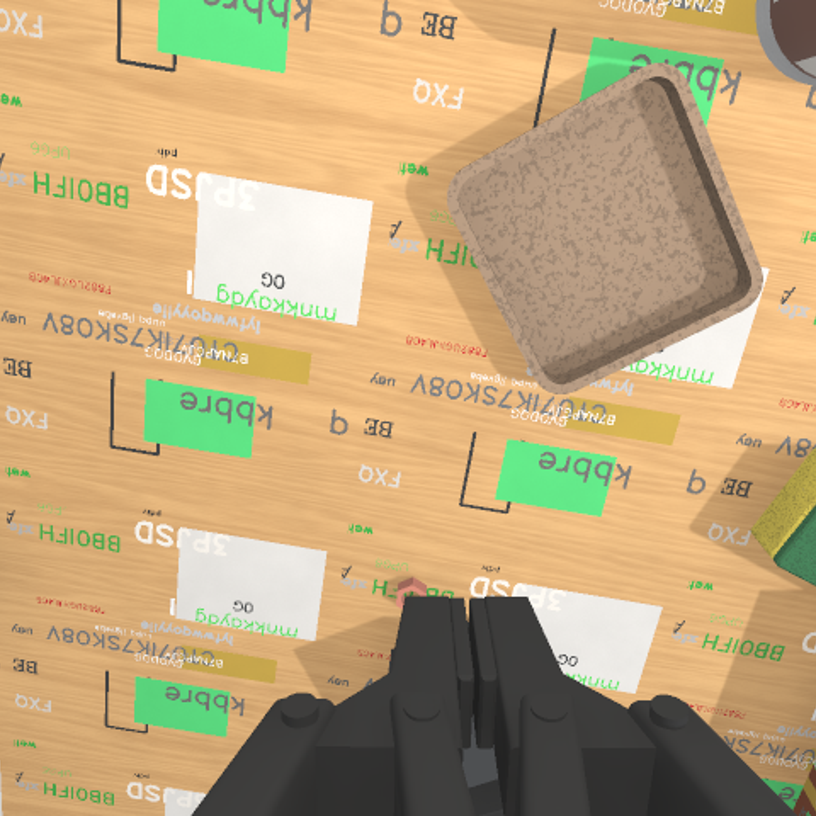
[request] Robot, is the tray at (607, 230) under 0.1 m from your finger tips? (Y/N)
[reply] N.
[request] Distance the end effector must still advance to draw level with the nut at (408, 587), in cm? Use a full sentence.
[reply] In the pointing direction, the distance still to close between the jaws and the nut at (408, 587) is 24.1 cm.
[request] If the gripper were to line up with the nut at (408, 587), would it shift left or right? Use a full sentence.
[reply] To center on the nut at (408, 587), the arm must translate left.
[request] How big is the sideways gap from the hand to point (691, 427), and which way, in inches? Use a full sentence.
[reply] The sideways correction needed to align the end effector with point (691, 427) is 5.2 in right.
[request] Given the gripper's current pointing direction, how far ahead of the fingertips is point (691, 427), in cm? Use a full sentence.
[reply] For the fingertips to be even with point (691, 427), the arm must advance 23.8 cm.
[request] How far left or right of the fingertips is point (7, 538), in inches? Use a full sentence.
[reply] To line the gripper up with point (7, 538), it needs to move 9.3 in left.
